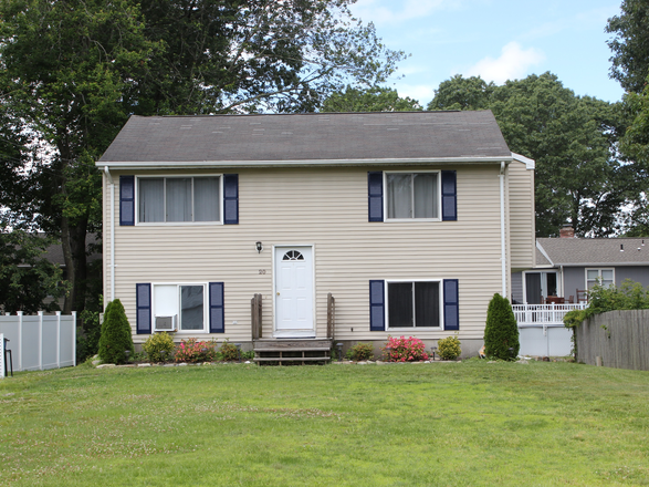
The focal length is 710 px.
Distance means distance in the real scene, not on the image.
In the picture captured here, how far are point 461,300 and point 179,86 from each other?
51.4ft

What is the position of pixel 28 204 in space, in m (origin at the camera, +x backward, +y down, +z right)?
(-26.82, -1.48, -11.19)

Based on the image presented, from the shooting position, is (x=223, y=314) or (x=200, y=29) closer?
(x=223, y=314)

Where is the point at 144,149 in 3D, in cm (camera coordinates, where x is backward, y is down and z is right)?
(-1723, -227, -437)

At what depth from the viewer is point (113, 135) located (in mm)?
24229

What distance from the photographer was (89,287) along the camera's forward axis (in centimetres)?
2734

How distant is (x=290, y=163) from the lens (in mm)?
16531

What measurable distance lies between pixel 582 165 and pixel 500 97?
7.40 m

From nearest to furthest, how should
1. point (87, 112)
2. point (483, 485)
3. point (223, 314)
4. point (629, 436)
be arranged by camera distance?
point (483, 485)
point (629, 436)
point (223, 314)
point (87, 112)

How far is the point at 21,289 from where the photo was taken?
25.4m

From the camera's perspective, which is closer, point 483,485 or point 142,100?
point 483,485

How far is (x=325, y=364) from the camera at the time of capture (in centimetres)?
1519

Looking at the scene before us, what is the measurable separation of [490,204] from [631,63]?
18.1 metres

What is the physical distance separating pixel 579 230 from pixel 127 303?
1416 inches

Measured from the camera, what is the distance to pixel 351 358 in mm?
16219

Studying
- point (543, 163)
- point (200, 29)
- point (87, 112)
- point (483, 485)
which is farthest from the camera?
point (543, 163)

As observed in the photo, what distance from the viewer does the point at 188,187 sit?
16997 millimetres

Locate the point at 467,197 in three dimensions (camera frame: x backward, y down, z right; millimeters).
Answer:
(-16799, -1085, 3373)

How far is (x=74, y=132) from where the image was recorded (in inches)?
985

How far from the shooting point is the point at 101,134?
79.7 feet

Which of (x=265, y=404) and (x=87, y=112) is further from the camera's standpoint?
(x=87, y=112)

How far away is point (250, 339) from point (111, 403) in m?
6.79

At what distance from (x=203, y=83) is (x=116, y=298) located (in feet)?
46.1
